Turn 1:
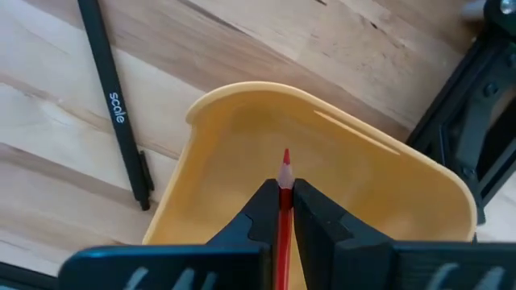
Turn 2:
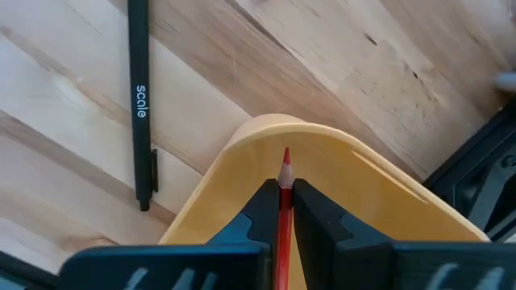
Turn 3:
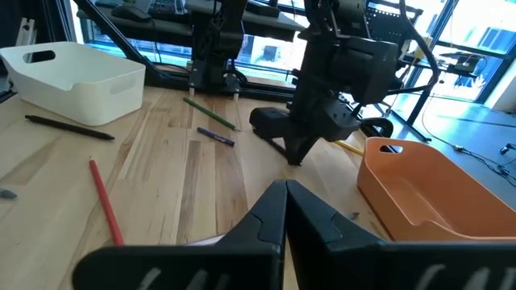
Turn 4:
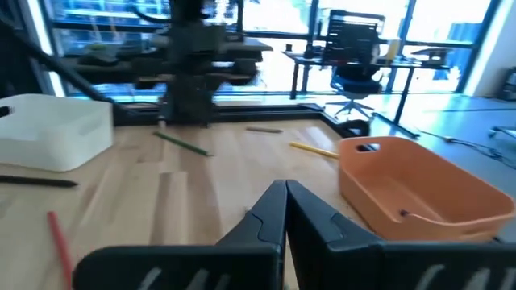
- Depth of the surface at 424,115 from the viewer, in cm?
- 366.1 cm.
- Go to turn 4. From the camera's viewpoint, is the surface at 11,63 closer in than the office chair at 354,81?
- Yes.
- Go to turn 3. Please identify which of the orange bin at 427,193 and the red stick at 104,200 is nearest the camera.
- The red stick.
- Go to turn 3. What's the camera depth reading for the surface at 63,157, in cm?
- 36.1 cm.
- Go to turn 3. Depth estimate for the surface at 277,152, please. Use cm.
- 48.8 cm.
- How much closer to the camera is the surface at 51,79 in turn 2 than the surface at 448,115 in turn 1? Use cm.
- 2.3 cm.
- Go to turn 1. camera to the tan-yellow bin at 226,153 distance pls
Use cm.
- 17.8 cm.
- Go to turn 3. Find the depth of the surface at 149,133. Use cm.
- 45.4 cm.
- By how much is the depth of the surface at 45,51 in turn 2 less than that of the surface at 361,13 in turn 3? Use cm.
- 22.7 cm.
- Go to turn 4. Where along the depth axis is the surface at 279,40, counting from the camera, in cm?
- 354.5 cm.
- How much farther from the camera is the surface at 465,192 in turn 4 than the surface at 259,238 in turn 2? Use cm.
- 28.3 cm.
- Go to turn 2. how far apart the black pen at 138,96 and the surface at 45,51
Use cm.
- 5.5 cm.
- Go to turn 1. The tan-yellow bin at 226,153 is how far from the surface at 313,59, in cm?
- 8.4 cm.
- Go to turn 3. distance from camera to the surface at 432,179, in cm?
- 44.0 cm.
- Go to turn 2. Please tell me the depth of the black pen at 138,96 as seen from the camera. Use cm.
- 14.5 cm.
